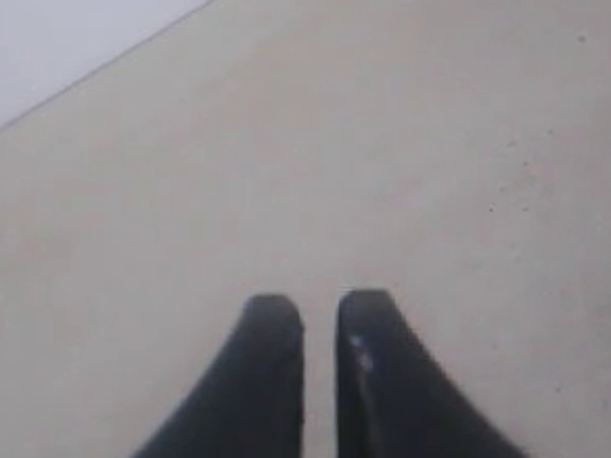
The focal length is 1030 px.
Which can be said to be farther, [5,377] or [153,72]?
[153,72]

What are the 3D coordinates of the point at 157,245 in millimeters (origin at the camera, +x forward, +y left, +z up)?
(462, 66, -7)

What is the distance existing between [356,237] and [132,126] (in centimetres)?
15.0

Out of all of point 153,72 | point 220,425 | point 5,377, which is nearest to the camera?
point 220,425

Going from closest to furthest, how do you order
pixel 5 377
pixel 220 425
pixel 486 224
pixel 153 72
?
pixel 220 425, pixel 486 224, pixel 5 377, pixel 153 72

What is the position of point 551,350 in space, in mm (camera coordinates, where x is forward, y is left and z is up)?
(361, -85, -41)

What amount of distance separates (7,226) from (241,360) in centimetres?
42.7

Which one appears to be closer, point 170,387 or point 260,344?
point 260,344

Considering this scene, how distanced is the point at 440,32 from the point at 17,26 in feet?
0.67

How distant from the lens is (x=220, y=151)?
477mm

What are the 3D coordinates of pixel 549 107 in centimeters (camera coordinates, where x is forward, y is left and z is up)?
(41.4, -9.9, 4.9)

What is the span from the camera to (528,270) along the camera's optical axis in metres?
0.38

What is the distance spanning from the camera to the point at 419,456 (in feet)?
0.27

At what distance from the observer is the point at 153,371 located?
42.7cm

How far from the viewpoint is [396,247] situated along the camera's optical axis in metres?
0.41

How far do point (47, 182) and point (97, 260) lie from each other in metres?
0.07

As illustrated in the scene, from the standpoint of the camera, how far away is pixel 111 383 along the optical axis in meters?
0.43

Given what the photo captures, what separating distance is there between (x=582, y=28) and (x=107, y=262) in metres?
0.23

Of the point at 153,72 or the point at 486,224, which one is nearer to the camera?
the point at 486,224

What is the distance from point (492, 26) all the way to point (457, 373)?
164 millimetres

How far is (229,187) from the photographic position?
0.46 meters

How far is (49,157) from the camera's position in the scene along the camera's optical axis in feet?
1.72

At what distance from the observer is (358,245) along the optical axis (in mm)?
417
